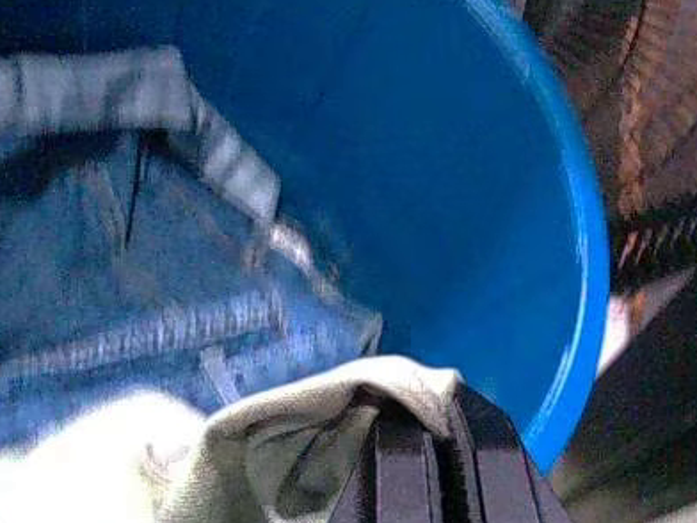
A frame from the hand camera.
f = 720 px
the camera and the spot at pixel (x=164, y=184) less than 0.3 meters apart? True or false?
False.
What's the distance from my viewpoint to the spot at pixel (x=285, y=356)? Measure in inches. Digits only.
15.2
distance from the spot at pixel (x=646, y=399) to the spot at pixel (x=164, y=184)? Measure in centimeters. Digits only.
34.2
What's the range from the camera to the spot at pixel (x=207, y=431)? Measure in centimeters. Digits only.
9.3
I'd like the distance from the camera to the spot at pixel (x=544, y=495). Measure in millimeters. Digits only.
77
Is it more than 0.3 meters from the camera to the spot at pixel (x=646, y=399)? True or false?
True.
